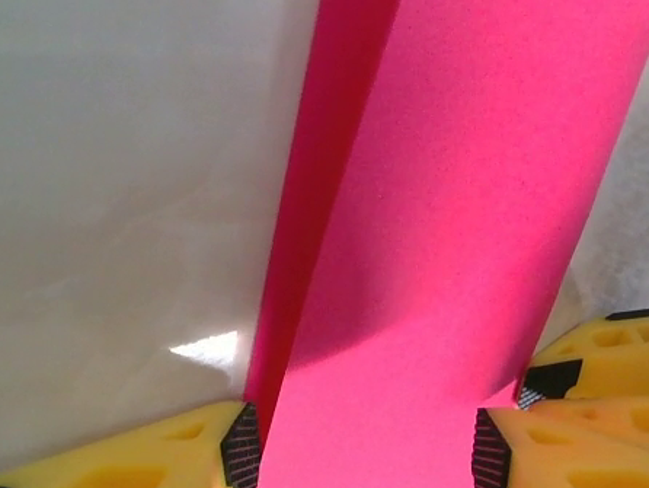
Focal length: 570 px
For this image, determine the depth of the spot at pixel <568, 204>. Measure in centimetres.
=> 14.1 centimetres
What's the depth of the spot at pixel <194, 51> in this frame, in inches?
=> 2.8 inches
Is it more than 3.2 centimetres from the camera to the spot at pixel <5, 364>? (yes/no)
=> Yes
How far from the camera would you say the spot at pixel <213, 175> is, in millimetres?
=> 80 millimetres
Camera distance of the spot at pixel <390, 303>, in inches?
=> 4.4 inches
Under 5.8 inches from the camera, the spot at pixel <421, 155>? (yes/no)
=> Yes
